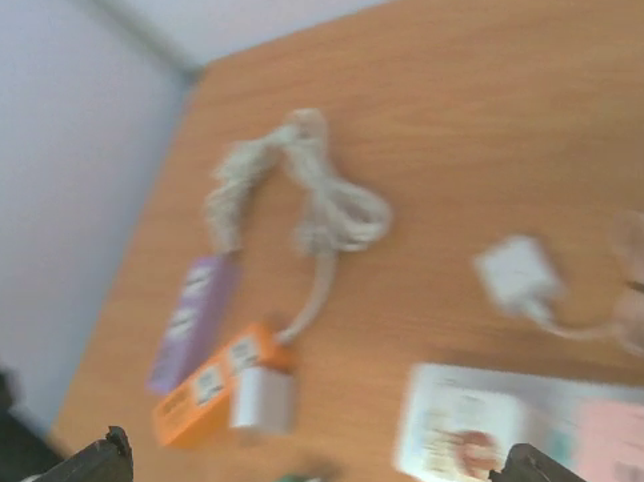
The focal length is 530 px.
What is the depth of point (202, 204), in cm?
69.7
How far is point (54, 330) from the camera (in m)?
0.768
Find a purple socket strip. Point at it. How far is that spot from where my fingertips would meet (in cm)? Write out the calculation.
Where the fingertips would meet: pixel (314, 470), depth ≈ 9.5 cm
Purple socket strip: pixel (188, 342), depth ≈ 55.3 cm
Forward = object depth - fingertip depth = 55.3 - 9.5 = 45.8 cm
Right of the fingertips ≈ -12.9 cm
Down from the fingertips ≈ 2.7 cm
Straight-line distance = √(forward² + right² + down²) = √(45.8² + (-12.9)² + 2.7²) = 47.7 cm
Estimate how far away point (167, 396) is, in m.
0.541
